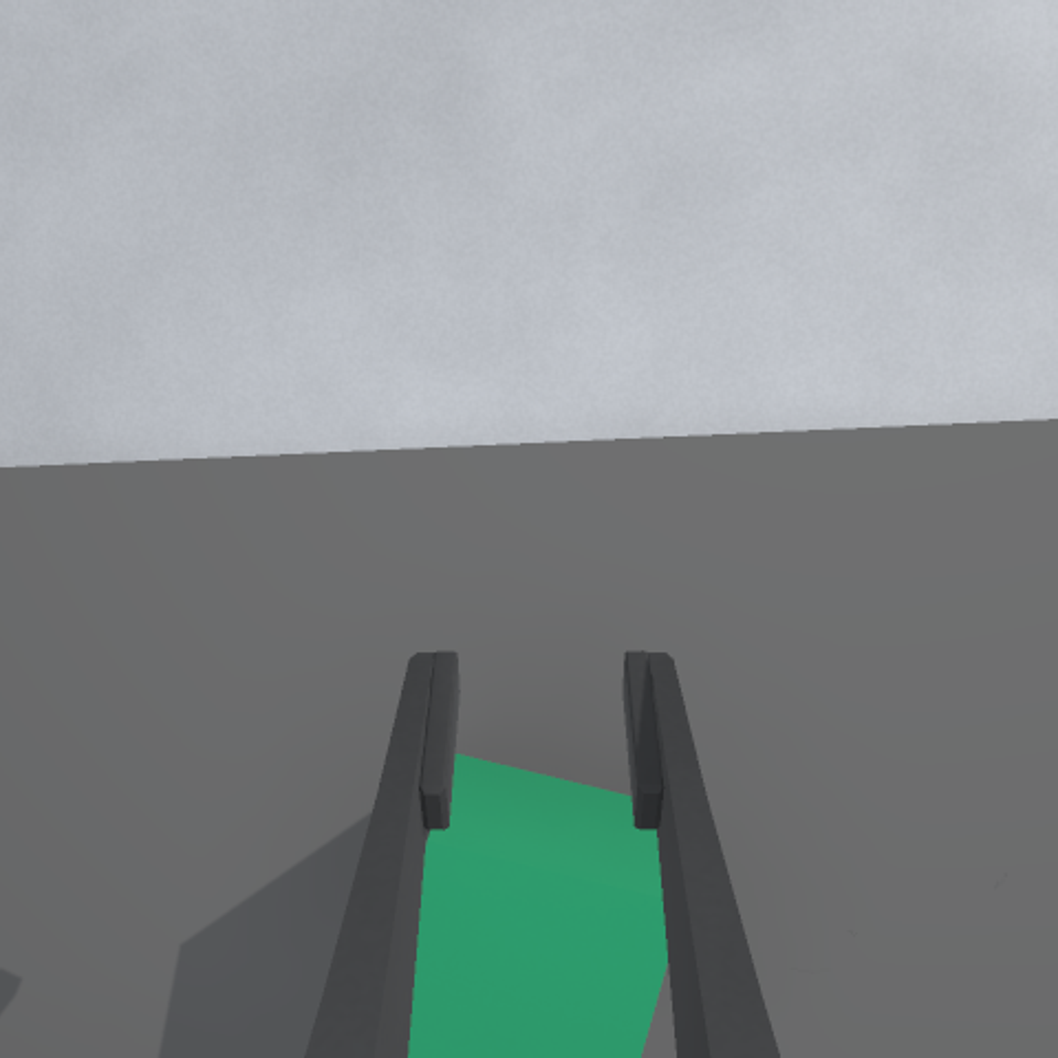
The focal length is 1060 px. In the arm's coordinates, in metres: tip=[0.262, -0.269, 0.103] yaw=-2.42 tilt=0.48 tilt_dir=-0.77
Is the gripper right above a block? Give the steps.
Block: pixel (536, 922)
Spot straight below the gripper: (560, 539)
Offset right in the image: about -0.003 m
Offset up in the image: about -0.048 m
Image right, in the arm's axes = (cos(yaw), sin(yaw)) = (cos(-2.42), sin(-2.42)) = (-0.751, -0.661)
Image up, in the arm's axes = (-sin(yaw), cos(yaw)) = (0.661, -0.751)
Move = offset right * image right + offset up * image up = -0.003 * (-0.751, -0.661) + (-0.048) * (0.661, -0.751) = (-0.029, 0.038) m
New position = tip + move = (0.262, -0.269) + (-0.029, 0.038) = (0.233, -0.231) m
Distance to move = sqrt((-0.029)^2 + 0.038^2) = 0.048 m
Lined up (within 0.02 m)? 0.048 >= 0.02, so no
